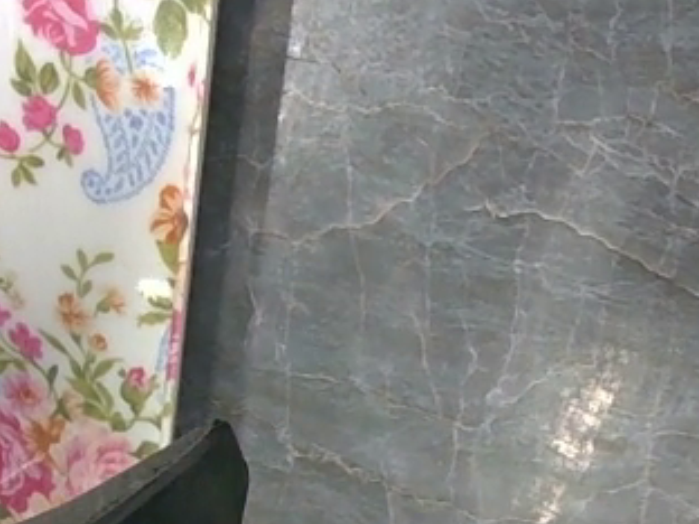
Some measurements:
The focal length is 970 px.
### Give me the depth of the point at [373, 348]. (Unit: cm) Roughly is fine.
23

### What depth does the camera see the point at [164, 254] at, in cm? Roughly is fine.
24

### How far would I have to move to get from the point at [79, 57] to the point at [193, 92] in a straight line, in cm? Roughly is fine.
3

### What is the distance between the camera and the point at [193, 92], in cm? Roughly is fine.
23

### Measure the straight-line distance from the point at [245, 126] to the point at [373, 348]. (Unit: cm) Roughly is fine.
6

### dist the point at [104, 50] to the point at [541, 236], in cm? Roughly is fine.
11

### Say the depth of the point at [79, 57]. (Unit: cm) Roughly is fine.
24

